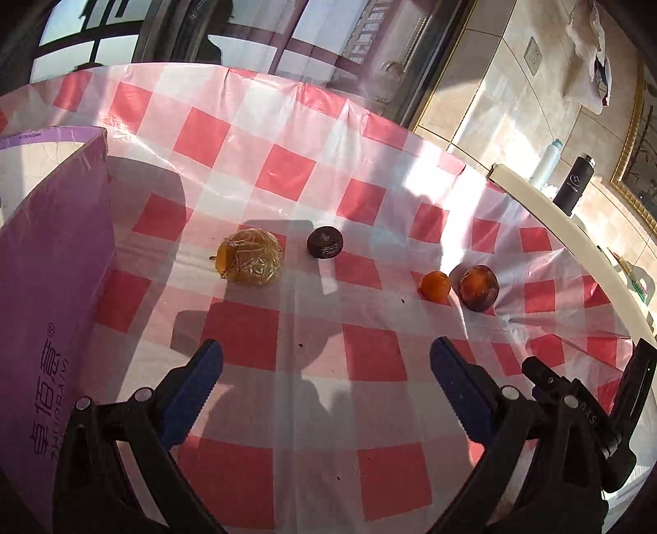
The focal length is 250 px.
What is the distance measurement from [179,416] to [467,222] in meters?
0.408

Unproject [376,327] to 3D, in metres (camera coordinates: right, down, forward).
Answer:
(0.046, 0.054, 0.231)

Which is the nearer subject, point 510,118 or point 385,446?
point 385,446

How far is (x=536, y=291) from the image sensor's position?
0.303 m

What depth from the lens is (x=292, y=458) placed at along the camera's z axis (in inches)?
4.77

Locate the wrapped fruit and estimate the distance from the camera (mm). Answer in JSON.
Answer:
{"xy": [251, 262], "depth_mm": 201}

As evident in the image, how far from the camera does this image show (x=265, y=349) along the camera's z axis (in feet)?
0.570

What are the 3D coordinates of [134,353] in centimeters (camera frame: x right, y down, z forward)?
(-13.0, 5.5, 12.7)

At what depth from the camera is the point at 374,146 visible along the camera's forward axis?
10.92 inches

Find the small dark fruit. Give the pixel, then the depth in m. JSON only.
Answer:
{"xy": [325, 244], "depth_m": 0.265}

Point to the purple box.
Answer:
(49, 287)

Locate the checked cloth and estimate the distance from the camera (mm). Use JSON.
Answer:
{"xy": [287, 172], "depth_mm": 275}

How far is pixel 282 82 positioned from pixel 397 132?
0.489ft

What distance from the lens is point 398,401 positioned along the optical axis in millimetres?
178

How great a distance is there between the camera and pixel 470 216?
34.4 cm

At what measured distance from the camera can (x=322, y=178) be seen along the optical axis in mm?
288

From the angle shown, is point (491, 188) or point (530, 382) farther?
point (491, 188)

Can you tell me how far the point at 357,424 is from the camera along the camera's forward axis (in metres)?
0.153

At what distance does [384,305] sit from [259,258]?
13.7 centimetres

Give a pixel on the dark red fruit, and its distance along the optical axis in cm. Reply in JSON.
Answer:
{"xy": [479, 287], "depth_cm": 30.0}

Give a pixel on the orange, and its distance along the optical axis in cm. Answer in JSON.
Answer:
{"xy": [436, 285], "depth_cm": 28.6}

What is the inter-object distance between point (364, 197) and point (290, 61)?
174.0cm

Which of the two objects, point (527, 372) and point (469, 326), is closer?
point (527, 372)
